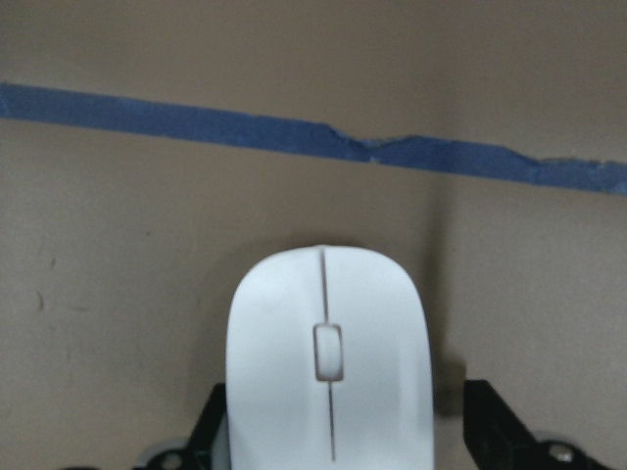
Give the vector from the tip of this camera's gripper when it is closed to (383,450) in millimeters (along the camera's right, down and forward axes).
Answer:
(8, 5, -26)

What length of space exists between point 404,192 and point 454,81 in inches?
1.41

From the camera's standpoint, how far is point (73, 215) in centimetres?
13.7

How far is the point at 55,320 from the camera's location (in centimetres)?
14.2

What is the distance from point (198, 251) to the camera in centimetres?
14.0

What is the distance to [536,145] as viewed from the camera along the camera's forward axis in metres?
0.139

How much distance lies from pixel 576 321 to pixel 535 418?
36 mm

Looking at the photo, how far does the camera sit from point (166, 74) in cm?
13.2

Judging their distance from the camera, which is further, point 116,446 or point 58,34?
point 116,446

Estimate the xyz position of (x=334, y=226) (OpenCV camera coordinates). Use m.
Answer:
(0.005, -0.002, 0.140)

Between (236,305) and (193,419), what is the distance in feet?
0.155

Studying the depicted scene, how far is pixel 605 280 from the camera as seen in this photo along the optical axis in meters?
0.146

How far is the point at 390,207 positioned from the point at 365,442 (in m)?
0.071

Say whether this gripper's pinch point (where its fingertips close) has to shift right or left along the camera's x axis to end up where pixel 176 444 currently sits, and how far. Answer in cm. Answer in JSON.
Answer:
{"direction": "left", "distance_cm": 5.8}

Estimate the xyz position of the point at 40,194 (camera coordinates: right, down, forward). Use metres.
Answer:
(-0.084, -0.011, 0.136)

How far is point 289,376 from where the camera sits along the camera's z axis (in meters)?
0.133

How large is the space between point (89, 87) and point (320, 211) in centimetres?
7.7

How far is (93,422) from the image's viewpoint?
0.486 feet

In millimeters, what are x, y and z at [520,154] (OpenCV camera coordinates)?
(62, -24, 139)

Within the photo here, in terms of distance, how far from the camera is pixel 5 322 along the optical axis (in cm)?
14.2

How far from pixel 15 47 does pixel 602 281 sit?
19.3 centimetres

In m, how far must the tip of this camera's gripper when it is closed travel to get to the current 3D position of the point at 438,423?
0.030
